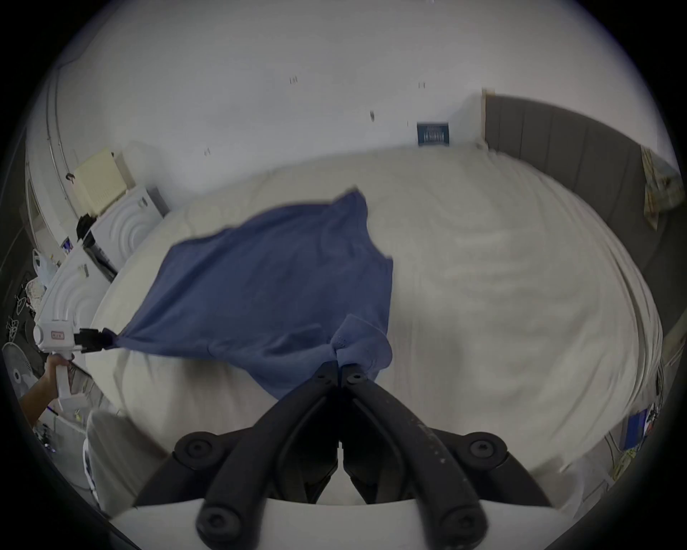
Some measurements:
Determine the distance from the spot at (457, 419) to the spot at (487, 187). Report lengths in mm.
roughly 533 millimeters
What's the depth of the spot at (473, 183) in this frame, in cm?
Roughly 44.6 centimeters from the viewpoint.
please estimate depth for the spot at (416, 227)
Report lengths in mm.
The depth is 364 millimeters.
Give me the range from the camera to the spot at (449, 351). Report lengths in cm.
That's 20.7 centimeters.
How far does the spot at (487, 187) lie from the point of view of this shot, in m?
Close to 0.418 meters.
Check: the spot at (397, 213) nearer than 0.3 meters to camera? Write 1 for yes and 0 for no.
0
